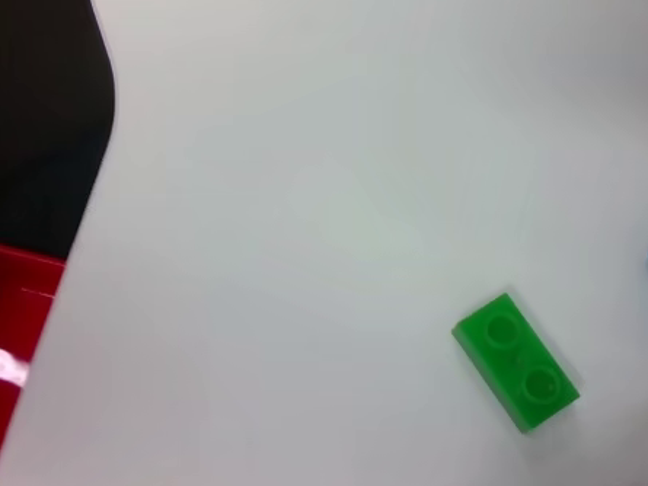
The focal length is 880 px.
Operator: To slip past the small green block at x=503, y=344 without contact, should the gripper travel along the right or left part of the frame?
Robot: Left
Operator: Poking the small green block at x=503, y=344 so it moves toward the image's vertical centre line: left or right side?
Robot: Right
